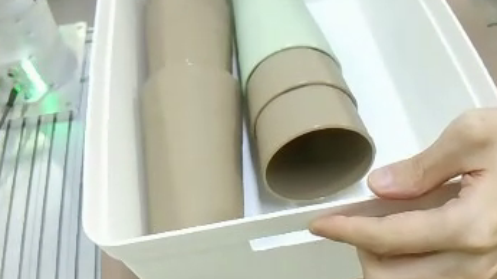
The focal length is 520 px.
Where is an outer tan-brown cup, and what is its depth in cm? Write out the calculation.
Pixel: (299, 66)
Opposite edges: (247, 96), (340, 70)
Apparent size = √((340 - 247)² + (96 - 70)²) = 97 px
Physical size ≈ 7.3 cm
Distance = focal length · physical size / apparent size = 520 · 7.3 / 97 = 39.1 cm
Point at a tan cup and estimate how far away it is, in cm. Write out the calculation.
Pixel: (187, 5)
Opposite edges: (145, 15), (230, 15)
Apparent size = 230 - 145 = 85 px
Physical size ≈ 7.9 cm
Distance = focal length · physical size / apparent size = 520 · 7.9 / 85 = 48.3 cm
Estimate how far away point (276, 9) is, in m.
0.439
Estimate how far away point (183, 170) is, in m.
0.356
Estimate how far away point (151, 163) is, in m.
0.376
